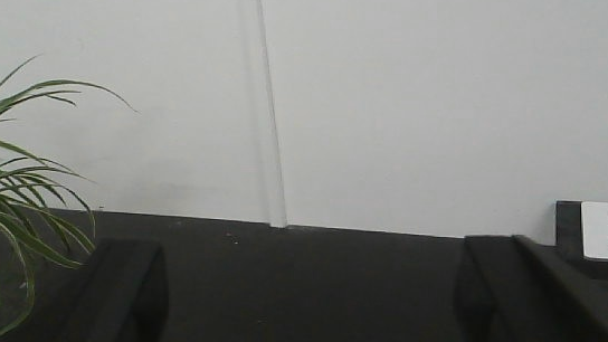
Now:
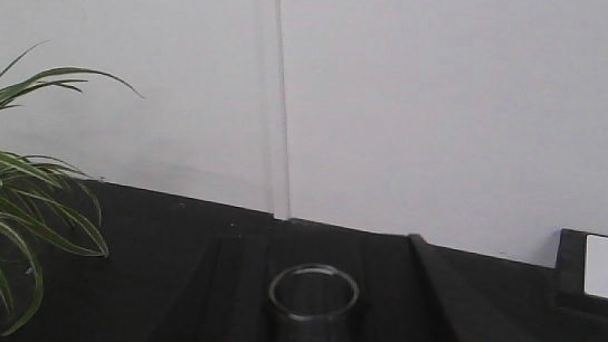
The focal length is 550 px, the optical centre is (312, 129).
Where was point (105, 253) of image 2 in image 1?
hidden
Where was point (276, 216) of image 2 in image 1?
[273, 224]
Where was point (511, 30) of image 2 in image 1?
[480, 5]
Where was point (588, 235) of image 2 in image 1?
[582, 203]
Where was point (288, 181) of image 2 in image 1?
[282, 186]
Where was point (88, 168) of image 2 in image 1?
[87, 198]
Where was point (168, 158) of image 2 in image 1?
[164, 177]
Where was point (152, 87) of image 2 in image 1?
[146, 107]
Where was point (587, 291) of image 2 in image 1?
[587, 254]
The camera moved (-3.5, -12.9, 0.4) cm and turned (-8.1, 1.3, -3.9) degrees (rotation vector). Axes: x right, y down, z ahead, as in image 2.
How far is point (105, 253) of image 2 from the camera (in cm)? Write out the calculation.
In image 1: hidden, so can't triangulate
Depth by eye ≈ 86.6 cm
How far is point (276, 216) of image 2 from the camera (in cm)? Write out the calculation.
In image 1: (273, 224)
Lens distortion: small
With the camera's turn undone = (273, 224) rotated by (8.1, -1.3, 3.9) degrees = (257, 142)
Shift in y = 142 - 216 = -74 px
Pixels from centre = 142 - 129 = 13 px
Depth = (focal length * move down - pixels from centre * move ahead) / shift = (550 * (-12.9) - 13 * 0.4) / (-74) = (-7095 - 5.2) / (-74) = -7100.2 / (-74) = 95.9 cm
